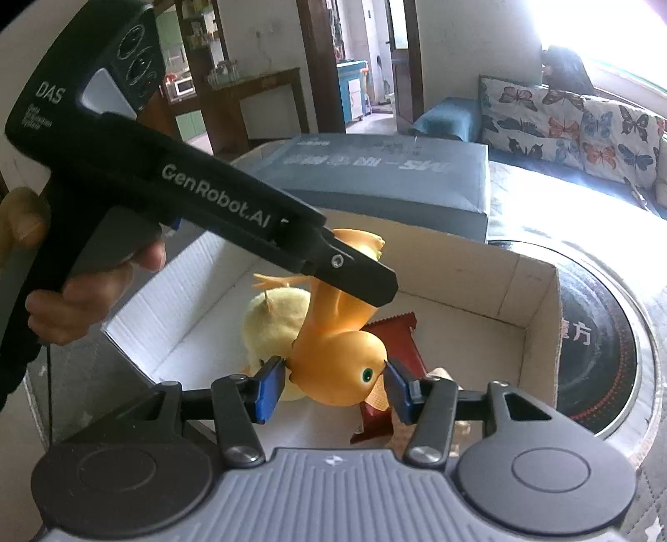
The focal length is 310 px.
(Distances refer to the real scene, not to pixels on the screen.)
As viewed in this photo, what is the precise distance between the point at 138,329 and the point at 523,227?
1.341 feet

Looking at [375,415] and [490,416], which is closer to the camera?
[490,416]

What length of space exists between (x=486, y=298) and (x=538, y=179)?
1.103 feet

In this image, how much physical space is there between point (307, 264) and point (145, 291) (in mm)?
174

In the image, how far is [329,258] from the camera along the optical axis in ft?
0.332

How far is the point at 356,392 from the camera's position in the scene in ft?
0.390

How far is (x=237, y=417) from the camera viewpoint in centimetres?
6.9

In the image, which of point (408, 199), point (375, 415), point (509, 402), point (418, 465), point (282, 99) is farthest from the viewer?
point (282, 99)

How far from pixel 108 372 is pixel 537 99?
1890mm

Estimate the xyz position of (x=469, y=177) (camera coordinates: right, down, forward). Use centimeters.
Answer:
(13.2, -10.3, 26.5)

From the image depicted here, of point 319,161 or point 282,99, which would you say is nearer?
point 319,161

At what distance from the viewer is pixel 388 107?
3.057 meters

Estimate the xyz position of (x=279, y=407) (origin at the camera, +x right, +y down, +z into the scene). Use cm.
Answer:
(-3.6, 8.3, 19.7)

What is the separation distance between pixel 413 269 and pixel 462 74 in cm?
183.7

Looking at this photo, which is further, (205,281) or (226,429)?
(205,281)

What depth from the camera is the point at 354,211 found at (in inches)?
10.51

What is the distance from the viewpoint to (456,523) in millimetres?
35

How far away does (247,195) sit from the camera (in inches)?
3.53

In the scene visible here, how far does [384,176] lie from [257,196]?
0.726 ft

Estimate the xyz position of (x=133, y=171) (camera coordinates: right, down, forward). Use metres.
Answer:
(-0.061, -0.035, 0.076)

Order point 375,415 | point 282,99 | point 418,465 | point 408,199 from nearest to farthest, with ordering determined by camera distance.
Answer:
1. point 418,465
2. point 375,415
3. point 408,199
4. point 282,99

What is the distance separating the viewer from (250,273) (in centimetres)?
30.4

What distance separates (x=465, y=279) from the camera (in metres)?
0.220
